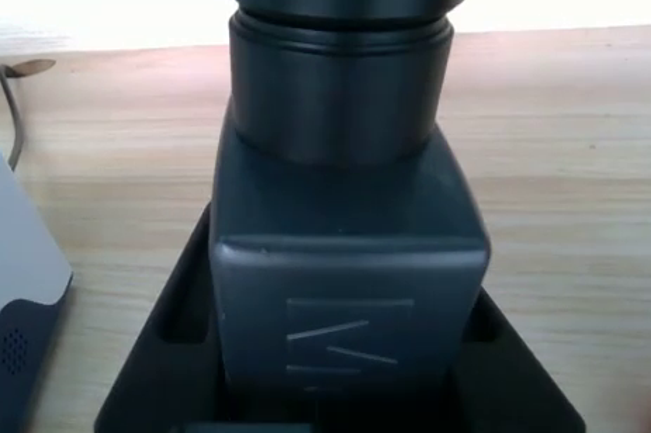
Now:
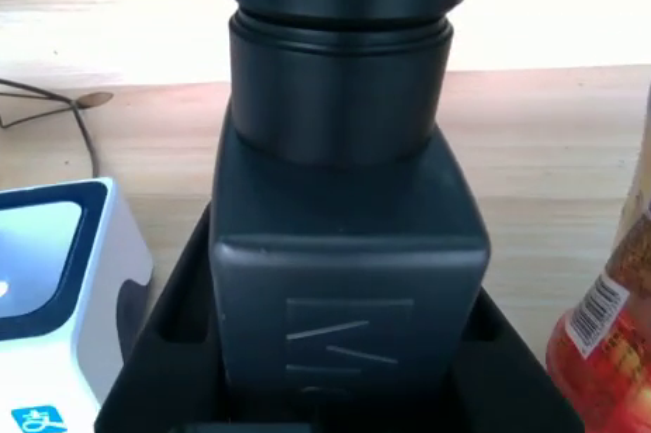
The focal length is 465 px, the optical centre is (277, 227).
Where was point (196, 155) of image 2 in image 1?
[149, 130]
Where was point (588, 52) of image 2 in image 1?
[616, 9]
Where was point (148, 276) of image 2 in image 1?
[61, 289]
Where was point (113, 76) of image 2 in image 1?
[58, 40]
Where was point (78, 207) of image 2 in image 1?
out of view
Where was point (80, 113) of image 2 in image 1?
[10, 81]
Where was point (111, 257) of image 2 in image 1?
out of view
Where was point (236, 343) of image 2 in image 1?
on the gripper
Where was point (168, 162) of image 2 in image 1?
[110, 137]
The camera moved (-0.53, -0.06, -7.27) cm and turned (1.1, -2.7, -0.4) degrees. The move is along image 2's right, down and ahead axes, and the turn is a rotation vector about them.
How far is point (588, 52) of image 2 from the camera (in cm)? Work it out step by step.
Same point in image 1: (616, 9)
Lens distortion: small
With the camera's turn undone = (616, 9) rotated by (-1.1, 2.7, 0.4) degrees = (649, 15)
Parallax in x = 649 − 588 = 61 px
Pixels from centre = 649 − 277 = 372 px
Depth = (focal length × move right − pixels from centre × move ahead) / parallax = (465 × (-0.53) − 372 × (-7.27)) / 61 = (-246.45 − (-2704.44)) / 61 = 2457.99 / 61 = 40.3 cm
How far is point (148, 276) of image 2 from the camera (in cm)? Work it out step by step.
Same point in image 1: (61, 289)
Lens distortion: small
With the camera's turn undone = (61, 289) rotated by (-1.1, 2.7, 0.4) degrees = (86, 295)
Parallax in x = 86 − 148 = -62 px
Pixels from centre = 86 − 277 = -191 px
Depth = (focal length × move right − pixels from centre × move ahead) / parallax = (465 × (-0.53) − (-191) × (-7.27)) / (-62) = (-246.45 − 1388.57) / (-62) = -1635.02 / (-62) = 26.4 cm
